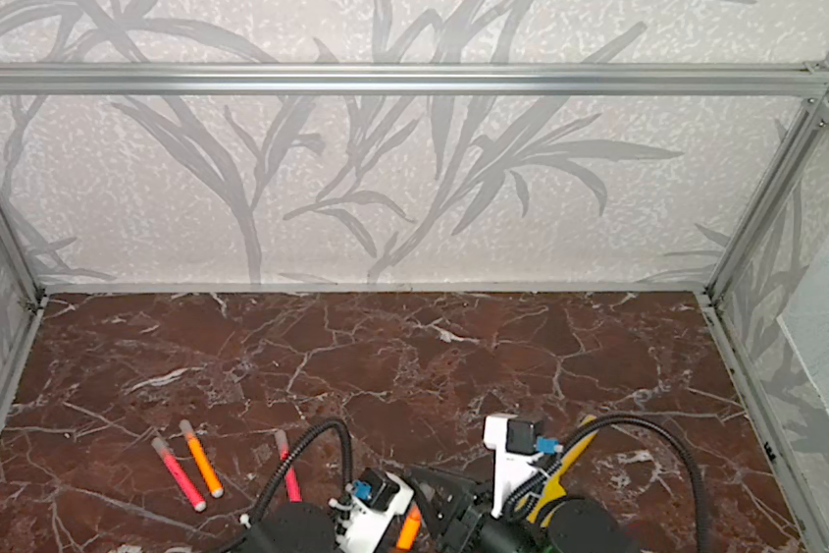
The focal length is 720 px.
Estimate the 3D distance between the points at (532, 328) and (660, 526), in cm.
37.5
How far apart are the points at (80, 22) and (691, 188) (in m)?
0.93
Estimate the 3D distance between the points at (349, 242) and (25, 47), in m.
0.55
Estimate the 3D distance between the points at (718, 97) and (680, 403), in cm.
44.2
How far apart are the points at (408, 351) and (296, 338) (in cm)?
18.3
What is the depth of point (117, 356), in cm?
115.0
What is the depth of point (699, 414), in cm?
107.8
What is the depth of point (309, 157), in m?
1.09
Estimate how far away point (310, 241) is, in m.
1.21
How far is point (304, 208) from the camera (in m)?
1.16
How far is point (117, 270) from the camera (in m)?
1.25
